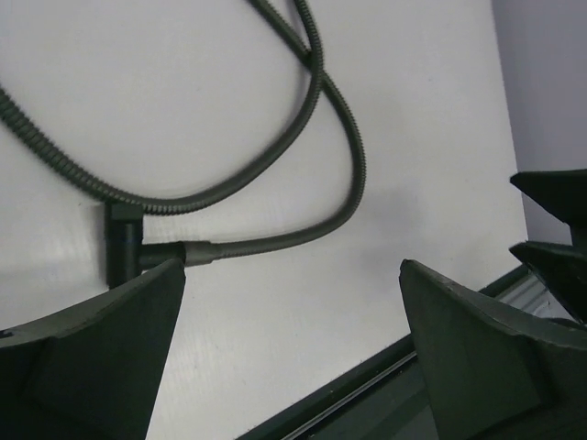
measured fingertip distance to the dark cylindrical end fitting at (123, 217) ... 0.144 m
